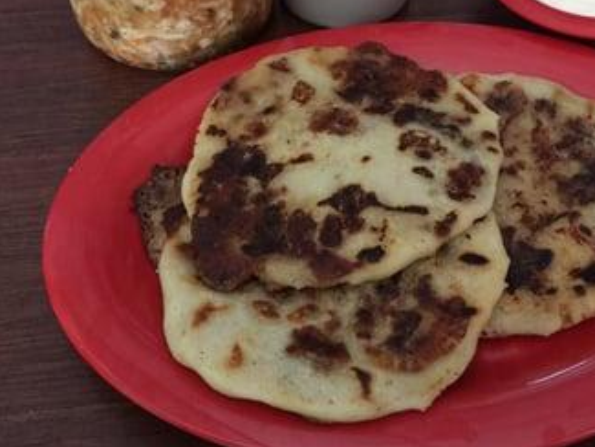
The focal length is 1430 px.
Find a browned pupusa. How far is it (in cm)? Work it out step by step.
Pixel: (339, 330)
Endpoints: (171, 345), (489, 316)
Size in the image = √((489 − 171)² + (345 − 316)²) = 319 px
Real size ≈ 12.6 cm
Depth = focal length × real size ÷ size in the image = 1430 × 12.6 ÷ 319 = 56.5 cm
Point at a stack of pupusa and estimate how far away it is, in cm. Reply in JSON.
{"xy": [392, 228], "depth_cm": 58.1}
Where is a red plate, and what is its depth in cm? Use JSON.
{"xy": [506, 369], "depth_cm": 58.4}
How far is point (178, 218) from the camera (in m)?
0.607
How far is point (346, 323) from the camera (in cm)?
57.1
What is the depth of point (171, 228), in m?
0.604
